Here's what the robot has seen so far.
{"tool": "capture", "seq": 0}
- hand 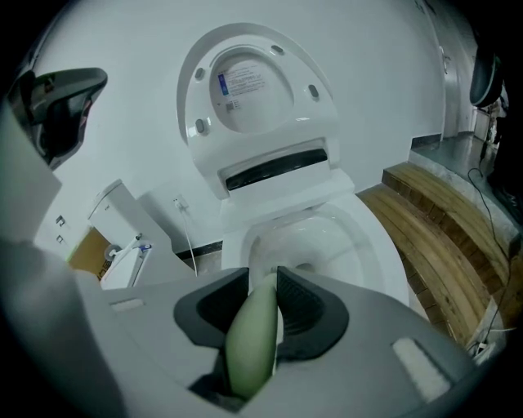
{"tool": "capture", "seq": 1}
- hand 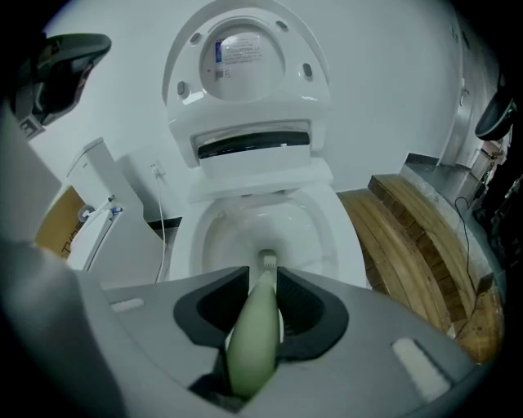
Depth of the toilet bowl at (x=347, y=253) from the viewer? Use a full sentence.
From the viewpoint of this photo, the toilet bowl at (x=347, y=253) is 17.9 centimetres away.
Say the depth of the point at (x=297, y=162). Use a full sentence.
The estimated depth of the point at (x=297, y=162) from the camera is 30.8 centimetres.
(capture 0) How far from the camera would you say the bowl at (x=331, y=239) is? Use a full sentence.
The bowl at (x=331, y=239) appears at a camera distance of 35.6 centimetres.
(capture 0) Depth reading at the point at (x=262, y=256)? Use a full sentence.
The camera sees the point at (x=262, y=256) at a depth of 38.7 centimetres.
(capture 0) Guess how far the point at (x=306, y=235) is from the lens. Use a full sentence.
The camera is separated from the point at (x=306, y=235) by 40.9 centimetres.
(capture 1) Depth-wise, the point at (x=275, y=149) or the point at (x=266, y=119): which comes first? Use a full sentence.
Comparing how far the point at (x=275, y=149) and the point at (x=266, y=119) are from the camera, the nearer is the point at (x=266, y=119).
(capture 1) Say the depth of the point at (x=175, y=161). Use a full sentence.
The point at (x=175, y=161) lies at roughly 47.8 centimetres from the camera.
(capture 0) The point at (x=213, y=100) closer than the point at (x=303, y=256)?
yes
